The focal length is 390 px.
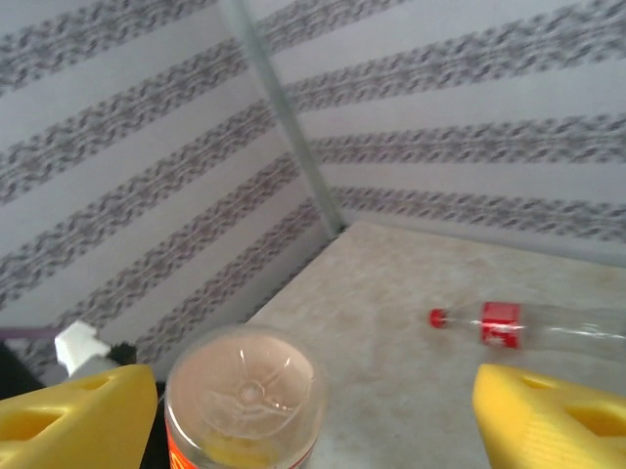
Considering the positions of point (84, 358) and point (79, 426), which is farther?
point (84, 358)

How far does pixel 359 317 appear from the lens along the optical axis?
0.71 meters

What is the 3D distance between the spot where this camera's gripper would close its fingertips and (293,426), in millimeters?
51

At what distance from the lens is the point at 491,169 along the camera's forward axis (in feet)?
2.08

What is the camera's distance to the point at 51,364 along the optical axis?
67.0 centimetres

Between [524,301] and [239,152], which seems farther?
[239,152]

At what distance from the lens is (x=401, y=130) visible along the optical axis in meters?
0.71

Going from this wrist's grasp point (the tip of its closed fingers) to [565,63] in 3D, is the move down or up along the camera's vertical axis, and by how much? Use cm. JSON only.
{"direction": "up", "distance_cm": 25.2}

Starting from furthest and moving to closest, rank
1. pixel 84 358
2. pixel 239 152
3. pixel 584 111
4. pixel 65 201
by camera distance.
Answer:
pixel 239 152 > pixel 65 201 > pixel 584 111 > pixel 84 358

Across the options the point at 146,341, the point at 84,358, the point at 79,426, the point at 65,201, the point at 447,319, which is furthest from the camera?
the point at 146,341

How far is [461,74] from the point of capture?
57.0cm

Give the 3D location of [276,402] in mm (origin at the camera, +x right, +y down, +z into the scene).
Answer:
(-13, 59, 138)

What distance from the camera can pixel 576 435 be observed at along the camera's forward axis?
2.38 inches

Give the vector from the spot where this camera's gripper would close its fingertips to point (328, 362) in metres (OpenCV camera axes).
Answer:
(0.025, 0.176, 0.558)

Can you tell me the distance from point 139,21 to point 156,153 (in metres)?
0.23

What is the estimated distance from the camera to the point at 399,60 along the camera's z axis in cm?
62.5

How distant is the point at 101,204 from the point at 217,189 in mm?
229

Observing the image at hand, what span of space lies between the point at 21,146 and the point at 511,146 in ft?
2.52

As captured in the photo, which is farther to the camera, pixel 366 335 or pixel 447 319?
pixel 366 335

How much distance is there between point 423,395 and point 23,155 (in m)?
0.71

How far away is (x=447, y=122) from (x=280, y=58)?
0.39 m

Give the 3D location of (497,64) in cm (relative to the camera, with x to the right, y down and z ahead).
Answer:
(25.4, -24.0, 52.6)

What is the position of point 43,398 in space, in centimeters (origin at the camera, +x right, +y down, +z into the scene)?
(-5.1, 3.0, 7.3)

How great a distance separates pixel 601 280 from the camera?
0.56 meters

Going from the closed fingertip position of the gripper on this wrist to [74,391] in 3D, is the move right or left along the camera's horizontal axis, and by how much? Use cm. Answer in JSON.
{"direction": "left", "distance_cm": 4.8}

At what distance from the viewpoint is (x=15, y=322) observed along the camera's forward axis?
2.076ft

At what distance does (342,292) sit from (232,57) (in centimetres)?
54.1
